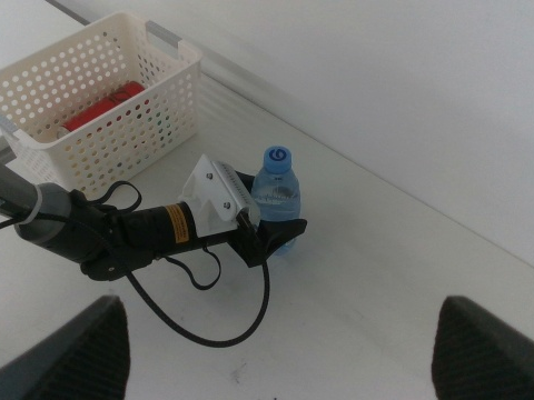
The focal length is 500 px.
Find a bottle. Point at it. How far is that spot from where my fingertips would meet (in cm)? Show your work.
Where the fingertips would meet: pixel (278, 337), depth ≈ 11.9 cm
Bottle: pixel (275, 185), depth ≈ 56.9 cm
Ahead = object depth - fingertip depth = 56.9 - 11.9 = 45.0 cm
Right of the fingertips ≈ 2.4 cm
Down from the fingertips ≈ -5.2 cm
Total distance = √(ahead² + right² + down²) = √(45.0² + 2.4² + (-5.2)²) = 45.4 cm
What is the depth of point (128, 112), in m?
0.654
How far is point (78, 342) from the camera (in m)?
0.091
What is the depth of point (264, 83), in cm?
81.7
